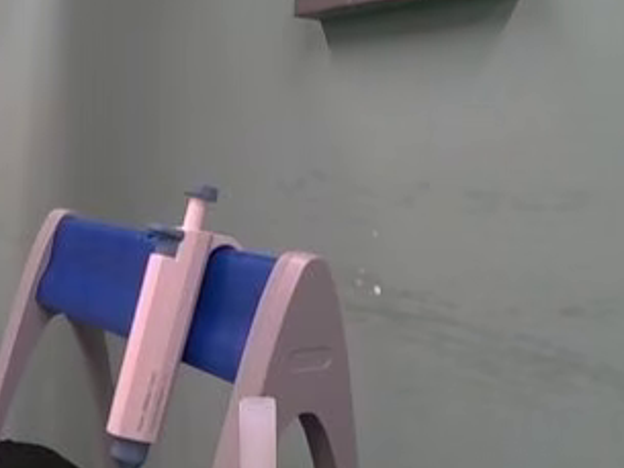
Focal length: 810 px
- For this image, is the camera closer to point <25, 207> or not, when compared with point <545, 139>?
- no
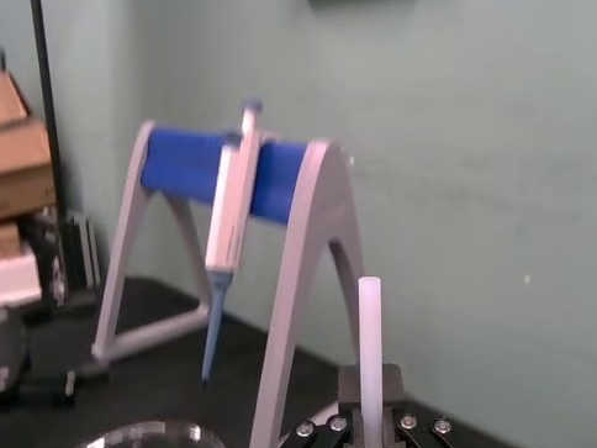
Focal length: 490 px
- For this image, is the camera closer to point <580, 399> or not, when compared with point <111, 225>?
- yes
